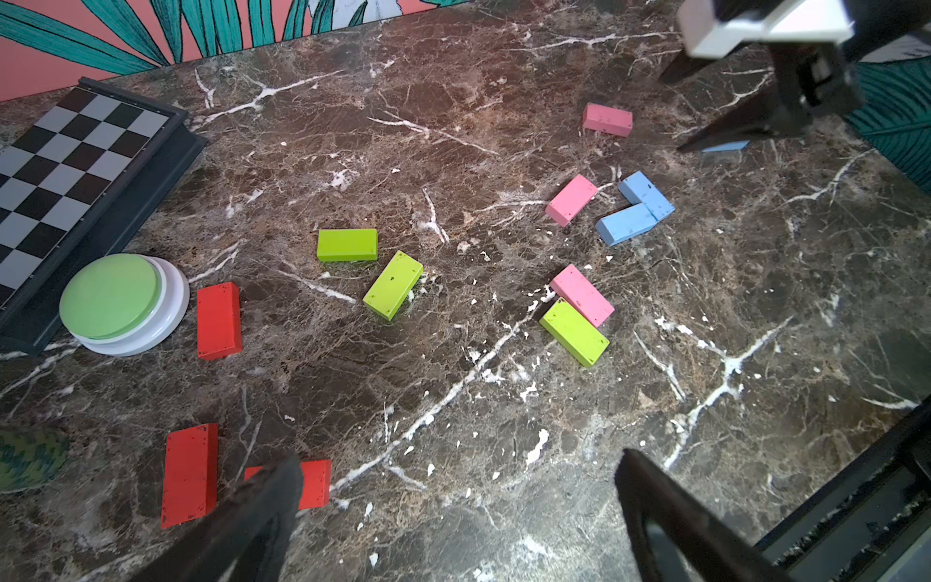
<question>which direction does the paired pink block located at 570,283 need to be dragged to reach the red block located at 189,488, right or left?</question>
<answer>left</answer>
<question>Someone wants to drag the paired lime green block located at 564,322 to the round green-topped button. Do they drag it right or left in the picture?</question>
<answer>left</answer>
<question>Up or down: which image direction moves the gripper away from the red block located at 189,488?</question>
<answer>up</answer>
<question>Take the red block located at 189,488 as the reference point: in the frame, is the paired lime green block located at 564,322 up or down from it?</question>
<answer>up</answer>
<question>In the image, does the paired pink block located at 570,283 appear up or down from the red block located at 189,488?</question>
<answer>up</answer>
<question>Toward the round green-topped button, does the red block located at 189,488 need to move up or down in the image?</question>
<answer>up</answer>
